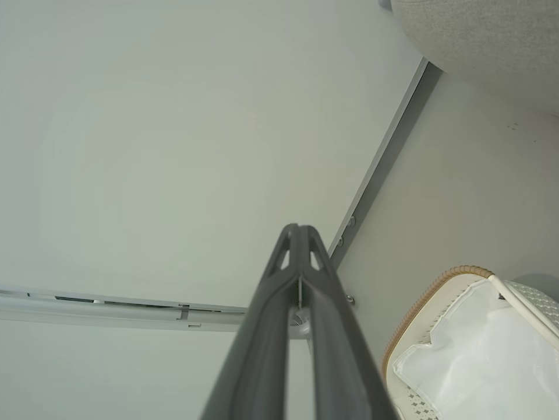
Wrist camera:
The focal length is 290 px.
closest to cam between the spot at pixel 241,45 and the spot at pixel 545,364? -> The spot at pixel 545,364
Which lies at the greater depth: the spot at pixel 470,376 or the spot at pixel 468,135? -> The spot at pixel 468,135
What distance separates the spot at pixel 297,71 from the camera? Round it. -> 62 centimeters
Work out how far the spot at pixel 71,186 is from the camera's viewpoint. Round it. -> 69 centimeters
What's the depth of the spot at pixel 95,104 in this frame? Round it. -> 61 centimeters
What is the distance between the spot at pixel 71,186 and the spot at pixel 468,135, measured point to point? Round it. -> 90 centimeters
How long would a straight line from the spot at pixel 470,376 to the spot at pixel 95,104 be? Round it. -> 86 centimeters
